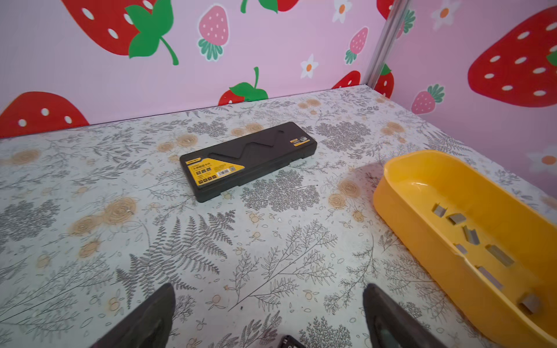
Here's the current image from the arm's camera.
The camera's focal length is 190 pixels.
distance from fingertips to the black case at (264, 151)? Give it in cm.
Around 28.3 cm.
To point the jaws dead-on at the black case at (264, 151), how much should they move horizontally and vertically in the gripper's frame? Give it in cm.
0.8 cm to the left; 2.6 cm down.
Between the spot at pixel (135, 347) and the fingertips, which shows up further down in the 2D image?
The spot at pixel (135, 347).
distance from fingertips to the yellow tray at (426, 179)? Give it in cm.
Around 39.4 cm.
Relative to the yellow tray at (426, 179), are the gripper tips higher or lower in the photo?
Lower.
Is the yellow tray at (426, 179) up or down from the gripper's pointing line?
Down.
